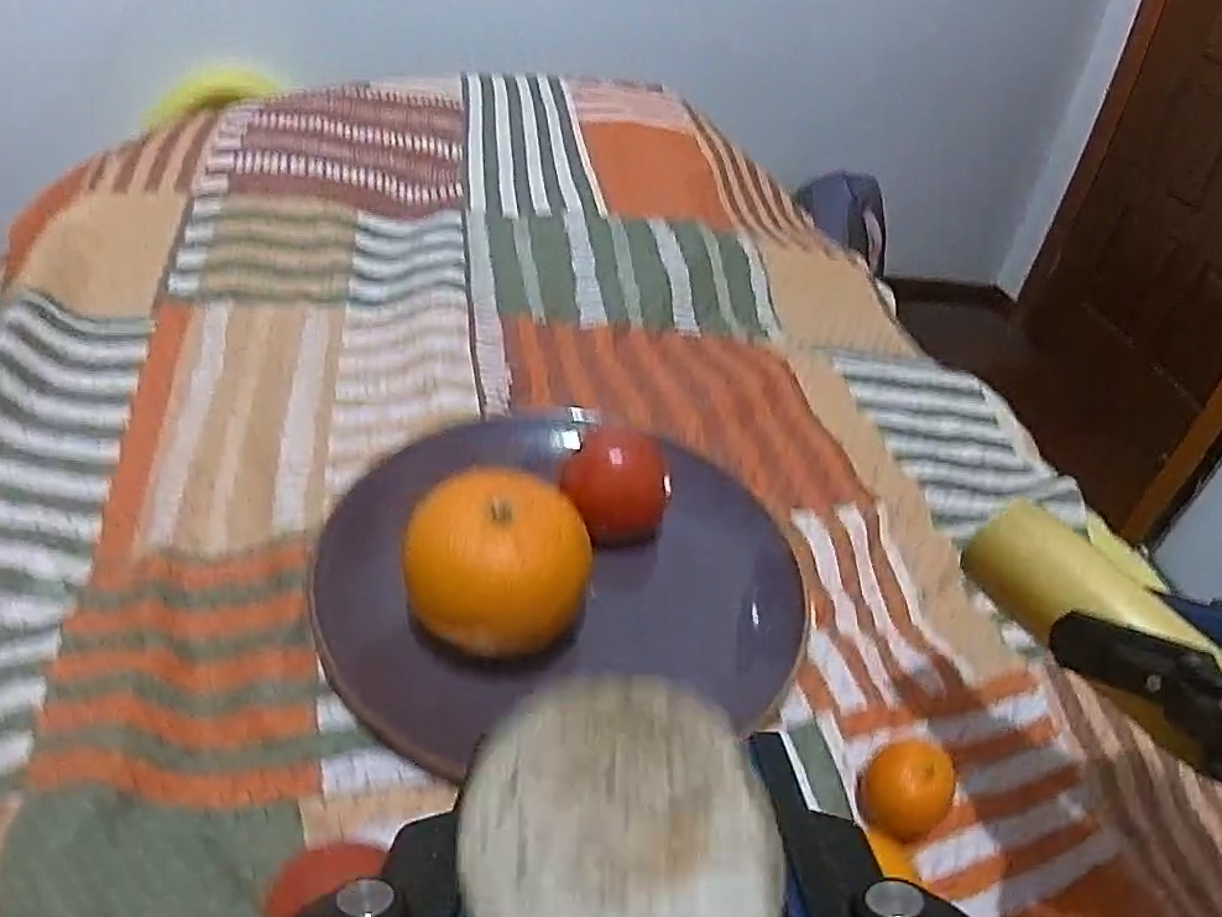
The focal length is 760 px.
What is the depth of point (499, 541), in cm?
25.0
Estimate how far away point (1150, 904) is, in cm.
23.9
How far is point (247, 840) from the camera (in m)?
0.208
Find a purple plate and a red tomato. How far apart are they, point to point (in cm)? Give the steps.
Purple plate: at (720, 631), depth ≈ 29.8 cm
Red tomato: at (615, 483), depth ≈ 30.7 cm
Gap in the image plane ≈ 7.2 cm
Depth gap = 30.7 - 29.8 = 0.9 cm
Straight-line distance = √(gap in the image plane² + depth gap²) = √(7.2² + 0.9²) = 7.3 cm
